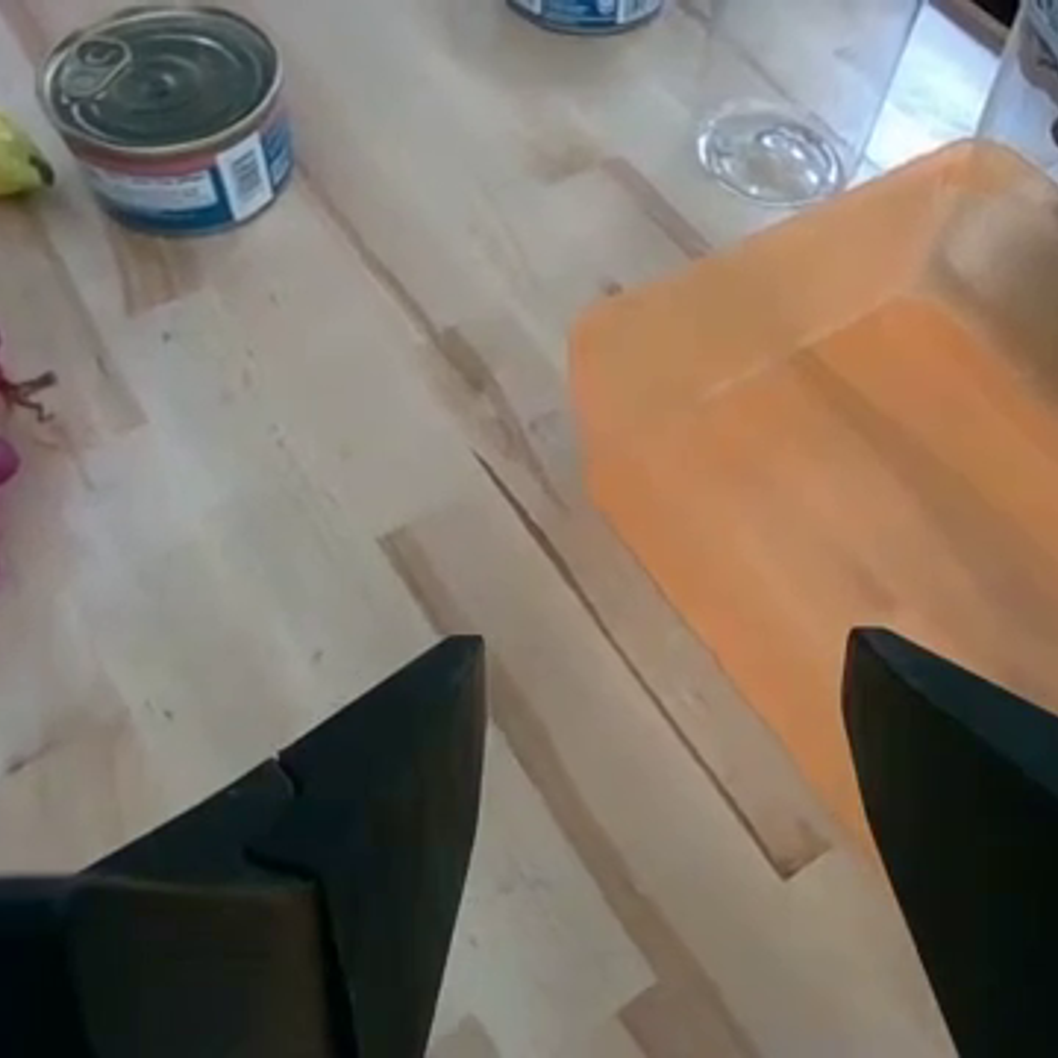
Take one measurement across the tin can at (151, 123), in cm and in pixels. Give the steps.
Actual size ≈ 7.6 cm
Endpoints: (64, 137), (279, 105)
Size in pixels = √((279 - 64)² + (137 - 105)²) = 217 px
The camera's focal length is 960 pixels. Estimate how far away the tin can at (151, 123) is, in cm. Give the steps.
Distance from the camera = focal length · actual size / size in pixels = 960 · 7.6 / 217 = 33.6 cm
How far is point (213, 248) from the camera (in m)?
0.366
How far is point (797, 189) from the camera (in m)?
0.410
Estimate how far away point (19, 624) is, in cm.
28.6
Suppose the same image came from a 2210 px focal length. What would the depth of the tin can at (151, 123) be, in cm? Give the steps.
Distance from the camera = focal length · actual size / size in pixels = 2210 · 7.6 / 217 = 77.4 cm
